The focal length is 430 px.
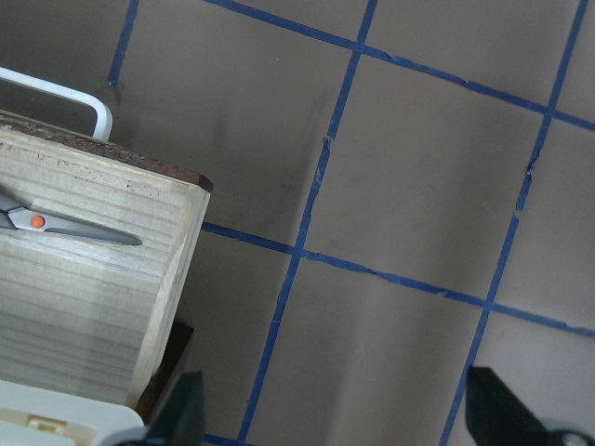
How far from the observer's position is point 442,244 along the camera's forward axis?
50.6 cm

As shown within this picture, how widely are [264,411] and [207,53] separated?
1.343ft

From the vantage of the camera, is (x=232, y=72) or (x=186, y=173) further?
(x=232, y=72)

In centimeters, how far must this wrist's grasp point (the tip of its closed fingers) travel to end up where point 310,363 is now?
36.0

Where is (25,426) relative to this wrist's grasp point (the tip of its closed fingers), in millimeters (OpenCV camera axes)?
(-164, 55, 78)

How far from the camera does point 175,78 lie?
468mm

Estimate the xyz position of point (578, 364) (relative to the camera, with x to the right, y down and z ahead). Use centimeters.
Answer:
(34.5, 17.5, 53.0)

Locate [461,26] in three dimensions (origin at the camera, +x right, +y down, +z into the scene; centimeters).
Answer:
(18.3, -22.2, 48.7)

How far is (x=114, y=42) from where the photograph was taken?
46.0 cm

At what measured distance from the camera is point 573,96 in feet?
1.652

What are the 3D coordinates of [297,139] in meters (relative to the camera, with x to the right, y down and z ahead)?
(-0.003, -0.093, 0.483)

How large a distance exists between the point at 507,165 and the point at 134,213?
410 mm

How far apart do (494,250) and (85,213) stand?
0.436m

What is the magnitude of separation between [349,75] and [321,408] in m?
0.385

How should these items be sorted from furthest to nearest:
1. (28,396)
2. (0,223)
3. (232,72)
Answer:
(232,72) > (0,223) > (28,396)

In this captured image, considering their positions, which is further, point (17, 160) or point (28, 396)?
point (17, 160)

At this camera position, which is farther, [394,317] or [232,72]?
[394,317]

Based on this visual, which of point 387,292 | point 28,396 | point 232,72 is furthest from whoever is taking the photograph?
point 387,292

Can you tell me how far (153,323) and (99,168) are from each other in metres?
0.123

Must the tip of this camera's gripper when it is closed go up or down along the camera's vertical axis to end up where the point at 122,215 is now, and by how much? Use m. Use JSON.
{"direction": "up", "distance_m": 0.064}

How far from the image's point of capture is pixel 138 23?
46.0cm

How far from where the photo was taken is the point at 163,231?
1.188ft

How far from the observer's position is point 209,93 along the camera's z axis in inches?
18.57

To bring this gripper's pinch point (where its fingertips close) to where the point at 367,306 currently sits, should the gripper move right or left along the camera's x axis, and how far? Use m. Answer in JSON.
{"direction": "right", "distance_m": 0.068}

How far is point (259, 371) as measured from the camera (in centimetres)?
50.1

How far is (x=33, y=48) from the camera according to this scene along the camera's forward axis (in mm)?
454

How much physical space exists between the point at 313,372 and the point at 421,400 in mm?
136
